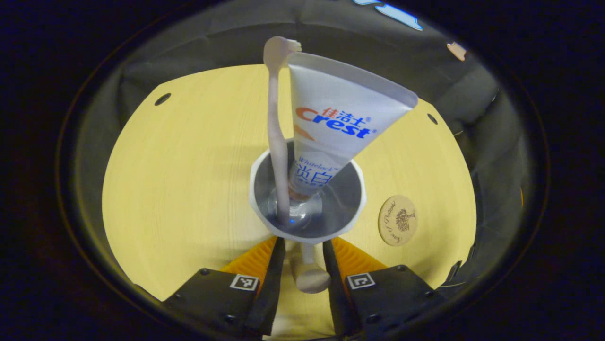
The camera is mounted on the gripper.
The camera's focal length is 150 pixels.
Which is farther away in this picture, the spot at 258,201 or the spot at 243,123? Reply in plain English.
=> Between the spot at 258,201 and the spot at 243,123, the one lying at greater depth is the spot at 243,123.
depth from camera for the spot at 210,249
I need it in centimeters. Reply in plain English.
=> The camera sees the spot at 210,249 at a depth of 15.6 cm.
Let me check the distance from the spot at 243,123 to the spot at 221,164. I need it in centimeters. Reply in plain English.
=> A straight line from the spot at 243,123 to the spot at 221,164 would be 9.2 cm long.
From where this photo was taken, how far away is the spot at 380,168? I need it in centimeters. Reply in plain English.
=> The distance between the lens and the spot at 380,168 is 24.3 cm.
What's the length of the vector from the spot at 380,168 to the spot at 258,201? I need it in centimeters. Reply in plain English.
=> The distance from the spot at 380,168 to the spot at 258,201 is 22.5 cm.
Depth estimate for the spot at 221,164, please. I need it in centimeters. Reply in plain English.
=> The spot at 221,164 is at a depth of 20.6 cm.
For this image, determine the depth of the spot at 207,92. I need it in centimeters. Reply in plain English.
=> The spot at 207,92 appears at a camera distance of 26.3 cm.
